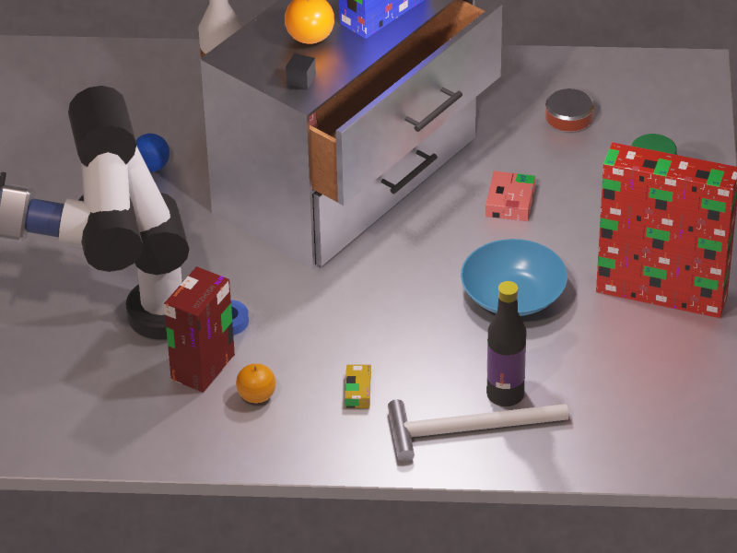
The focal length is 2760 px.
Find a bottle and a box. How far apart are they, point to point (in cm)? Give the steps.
Bottle: at (506, 350), depth ≈ 427.2 cm
Box: at (199, 329), depth ≈ 429.6 cm
Difference in the image plane ≈ 47.7 cm
Depth difference = 429.6 - 427.2 = 2.4 cm
Total distance = √(difference in the image plane² + depth difference²) = √(47.7² + 2.4²) = 47.8 cm
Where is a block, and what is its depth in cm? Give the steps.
Pixel: (300, 71)
Edges: (285, 67), (315, 74)
Size in pixels = √((315 - 285)² + (74 - 67)²) = 31 px
Physical size ≈ 5.0 cm
Depth = focal length × physical size / size in pixels = 2760 × 5.0 / 31 = 445.2 cm
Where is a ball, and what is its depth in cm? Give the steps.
Pixel: (153, 151)
Edges: (146, 133), (162, 166)
Size in pixels = √((162 - 146)² + (166 - 133)²) = 37 px
Physical size ≈ 6.2 cm
Depth = focal length × physical size / size in pixels = 2760 × 6.2 / 37 = 462.5 cm
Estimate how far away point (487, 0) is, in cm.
653.5
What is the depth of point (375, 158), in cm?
446.1
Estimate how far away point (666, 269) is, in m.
4.46
